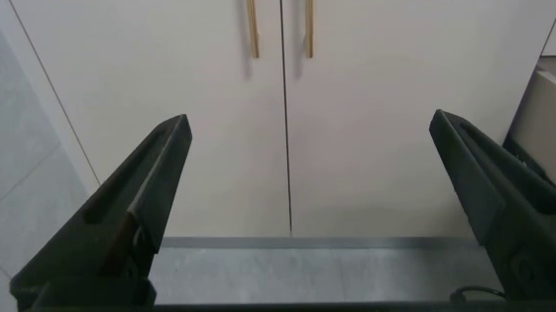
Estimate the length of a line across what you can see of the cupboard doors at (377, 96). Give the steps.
Physical size ≈ 40.7 cm
Edges: (287, 96), (521, 96)
Apparent size = 521 - 287 = 234 px
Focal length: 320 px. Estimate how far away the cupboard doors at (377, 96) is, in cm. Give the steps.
Depth = focal length · physical size / apparent size = 320 · 40.7 / 234 = 55.7 cm
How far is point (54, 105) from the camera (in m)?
0.584
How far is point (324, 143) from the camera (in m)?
0.621
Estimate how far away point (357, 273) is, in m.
0.807
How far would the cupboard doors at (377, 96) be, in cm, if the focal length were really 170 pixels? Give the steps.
Depth = focal length · physical size / apparent size = 170 · 40.7 / 234 = 29.6 cm
